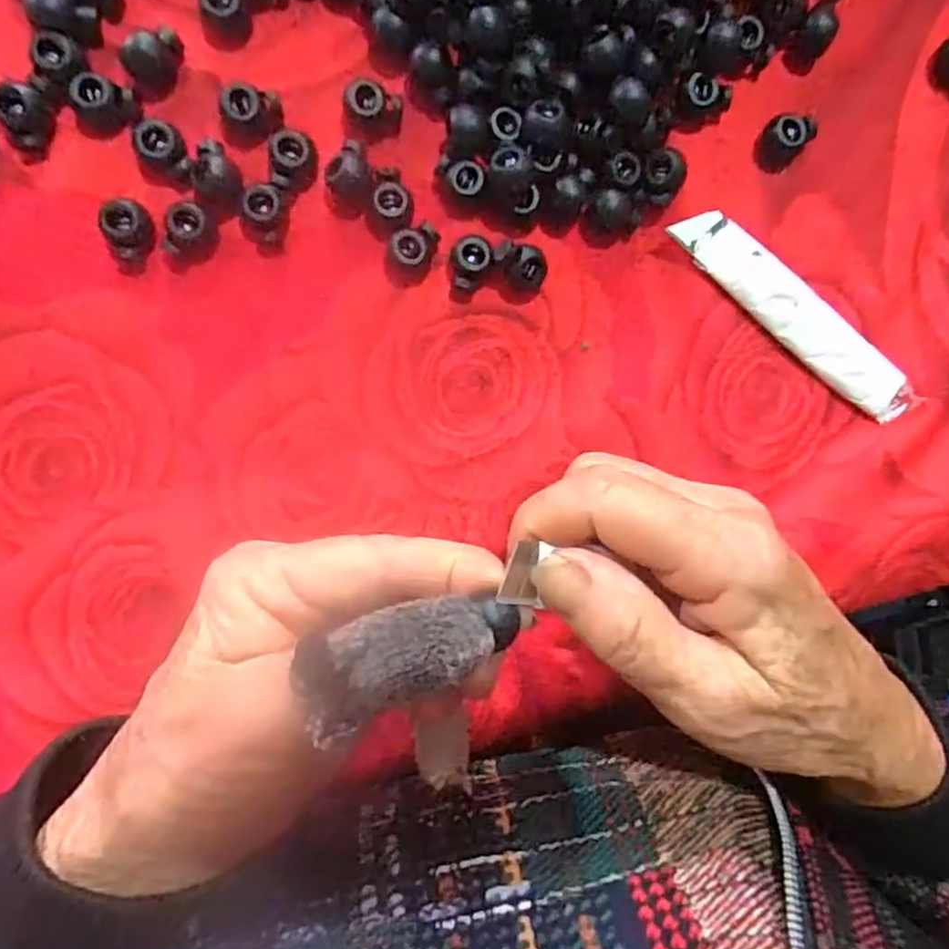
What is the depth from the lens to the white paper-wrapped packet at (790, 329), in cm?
25.9
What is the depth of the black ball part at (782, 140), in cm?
25.2
